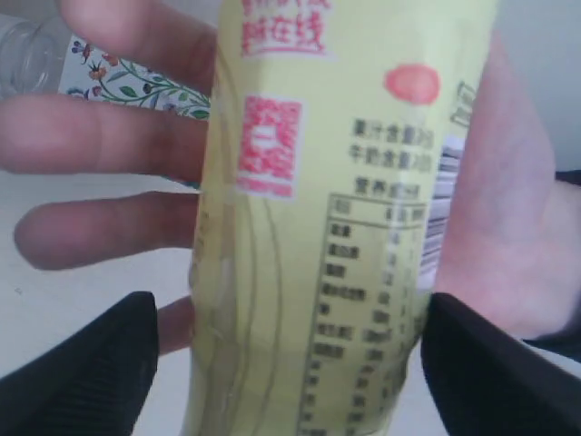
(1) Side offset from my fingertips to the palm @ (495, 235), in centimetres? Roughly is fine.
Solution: right: 6
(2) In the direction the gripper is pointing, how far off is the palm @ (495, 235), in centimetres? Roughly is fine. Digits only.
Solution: 2
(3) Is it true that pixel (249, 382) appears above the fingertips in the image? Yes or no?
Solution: No.
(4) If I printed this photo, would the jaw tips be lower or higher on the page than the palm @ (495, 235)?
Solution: Lower.
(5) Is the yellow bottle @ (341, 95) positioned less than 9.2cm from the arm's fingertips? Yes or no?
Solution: Yes.
